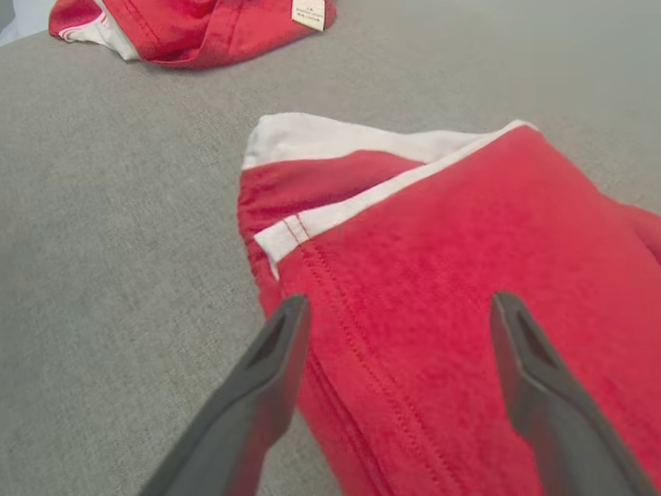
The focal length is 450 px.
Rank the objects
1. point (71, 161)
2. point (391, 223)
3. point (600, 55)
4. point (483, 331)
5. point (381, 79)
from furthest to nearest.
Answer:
point (600, 55) → point (381, 79) → point (71, 161) → point (391, 223) → point (483, 331)

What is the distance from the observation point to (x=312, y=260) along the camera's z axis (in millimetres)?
160

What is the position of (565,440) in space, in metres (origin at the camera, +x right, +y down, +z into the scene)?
(0.036, 0.030, 0.063)

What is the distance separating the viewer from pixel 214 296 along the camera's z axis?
20.7cm

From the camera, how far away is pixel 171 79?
34.0 cm

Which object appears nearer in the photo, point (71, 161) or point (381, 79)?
point (71, 161)

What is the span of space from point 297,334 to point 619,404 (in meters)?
0.098

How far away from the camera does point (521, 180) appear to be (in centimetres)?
16.7

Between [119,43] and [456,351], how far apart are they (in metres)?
0.350

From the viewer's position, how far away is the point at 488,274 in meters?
0.150

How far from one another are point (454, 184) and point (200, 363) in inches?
4.90

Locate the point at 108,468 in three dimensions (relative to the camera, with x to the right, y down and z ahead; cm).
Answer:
(-8.1, 8.1, 16.9)

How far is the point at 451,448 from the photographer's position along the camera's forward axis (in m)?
0.121

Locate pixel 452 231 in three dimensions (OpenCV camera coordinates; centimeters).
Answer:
(4.4, -0.6, 15.9)

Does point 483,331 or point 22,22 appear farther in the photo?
point 22,22

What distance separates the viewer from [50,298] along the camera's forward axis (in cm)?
22.5

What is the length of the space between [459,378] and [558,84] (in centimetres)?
28.3

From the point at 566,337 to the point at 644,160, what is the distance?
183 millimetres

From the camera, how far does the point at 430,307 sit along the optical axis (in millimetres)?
146

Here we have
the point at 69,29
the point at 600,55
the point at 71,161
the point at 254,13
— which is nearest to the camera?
the point at 71,161

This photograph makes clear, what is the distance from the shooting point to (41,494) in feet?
0.555

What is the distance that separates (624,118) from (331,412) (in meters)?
0.288

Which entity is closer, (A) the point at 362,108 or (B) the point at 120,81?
(A) the point at 362,108
